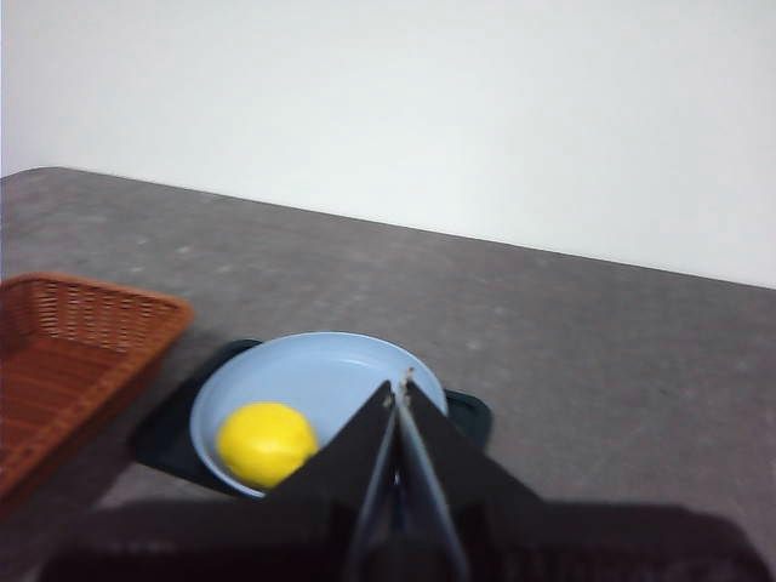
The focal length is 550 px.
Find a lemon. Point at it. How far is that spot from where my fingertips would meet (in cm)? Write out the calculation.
Where the fingertips would meet: at (402, 420), depth ≈ 12.3 cm
Lemon: at (267, 444), depth ≈ 37.0 cm
Ahead = object depth − fingertip depth = 37.0 − 12.3 = 24.7 cm
Right of the fingertips ≈ -8.9 cm
Down from the fingertips ≈ 7.5 cm
Total distance = √(ahead² + right² + down²) = √(24.7² + (-8.9)² + 7.5²) = 27.3 cm
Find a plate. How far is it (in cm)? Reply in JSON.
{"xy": [329, 370], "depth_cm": 50.3}
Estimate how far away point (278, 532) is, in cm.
5.4
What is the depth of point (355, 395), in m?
0.482
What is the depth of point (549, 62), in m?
0.675
